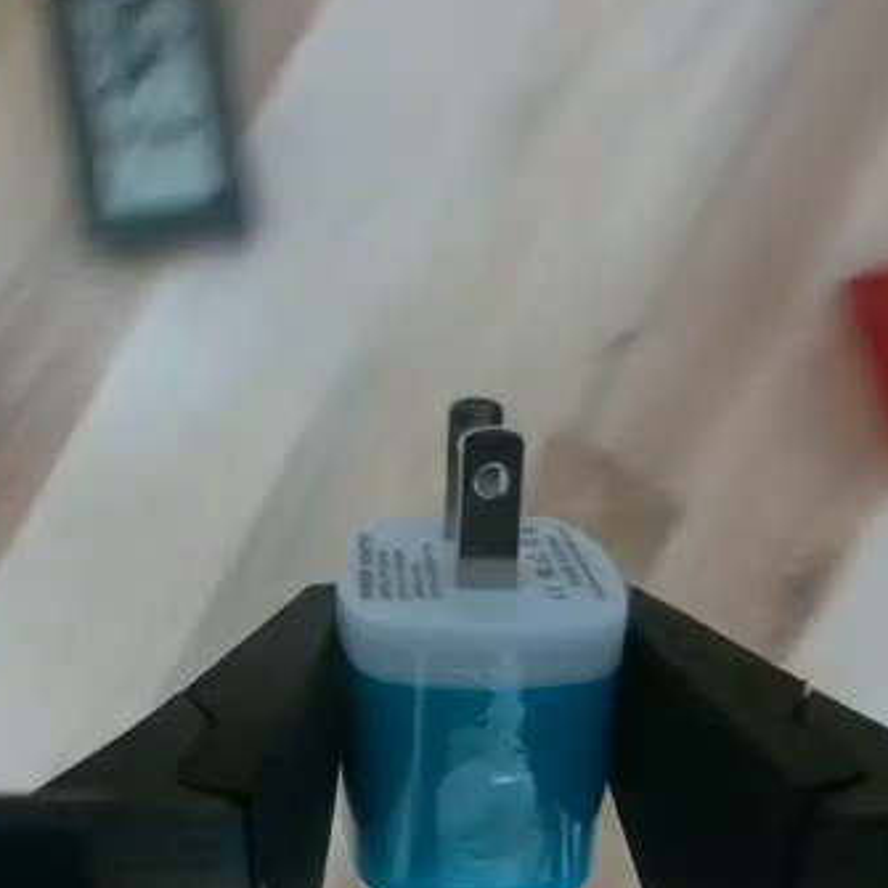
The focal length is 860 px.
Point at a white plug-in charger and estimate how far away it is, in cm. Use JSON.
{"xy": [481, 595], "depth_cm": 8.6}
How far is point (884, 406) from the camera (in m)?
0.207
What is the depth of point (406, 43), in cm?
19.1
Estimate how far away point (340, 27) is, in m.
0.189
